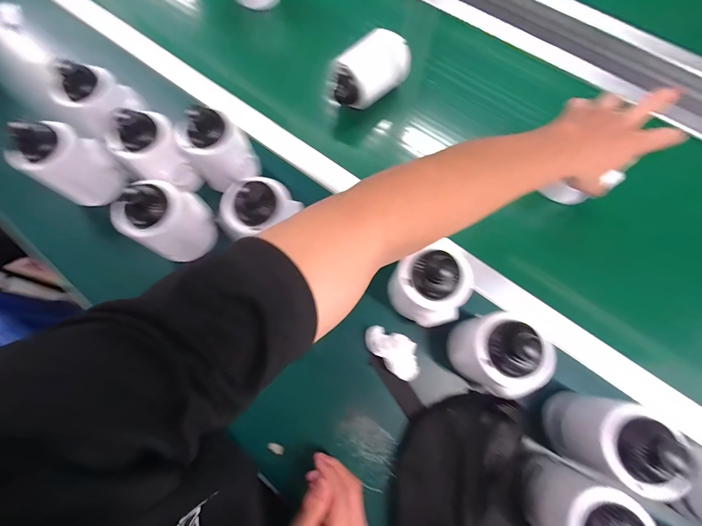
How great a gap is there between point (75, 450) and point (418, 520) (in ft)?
1.078

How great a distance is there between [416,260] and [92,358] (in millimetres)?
277

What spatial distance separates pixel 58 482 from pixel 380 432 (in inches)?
12.21

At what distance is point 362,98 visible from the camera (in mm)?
484

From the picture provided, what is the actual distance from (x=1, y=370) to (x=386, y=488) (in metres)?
0.362

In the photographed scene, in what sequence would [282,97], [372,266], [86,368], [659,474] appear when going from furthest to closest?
[282,97] → [659,474] → [372,266] → [86,368]

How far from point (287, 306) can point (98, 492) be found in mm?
130

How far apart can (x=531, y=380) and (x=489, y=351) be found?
0.162ft

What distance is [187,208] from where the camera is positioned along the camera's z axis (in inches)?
14.65

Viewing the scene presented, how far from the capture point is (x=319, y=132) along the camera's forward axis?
1.226 m

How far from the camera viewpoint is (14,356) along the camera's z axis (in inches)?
4.26

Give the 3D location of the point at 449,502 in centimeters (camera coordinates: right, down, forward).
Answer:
(10.1, 24.7, 31.4)

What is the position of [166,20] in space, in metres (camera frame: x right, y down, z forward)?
(-0.906, -1.193, 1.492)

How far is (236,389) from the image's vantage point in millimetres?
140

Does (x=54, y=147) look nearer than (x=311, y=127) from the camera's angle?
Yes

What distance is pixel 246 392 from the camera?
0.141m

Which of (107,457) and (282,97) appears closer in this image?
(107,457)

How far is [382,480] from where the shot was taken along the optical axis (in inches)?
13.80

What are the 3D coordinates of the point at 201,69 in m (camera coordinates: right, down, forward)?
(-0.855, -1.106, 1.735)

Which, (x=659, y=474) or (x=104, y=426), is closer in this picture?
(x=104, y=426)

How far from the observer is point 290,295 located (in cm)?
13.9

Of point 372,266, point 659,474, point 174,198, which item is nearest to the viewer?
point 372,266

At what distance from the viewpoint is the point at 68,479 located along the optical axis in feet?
0.449
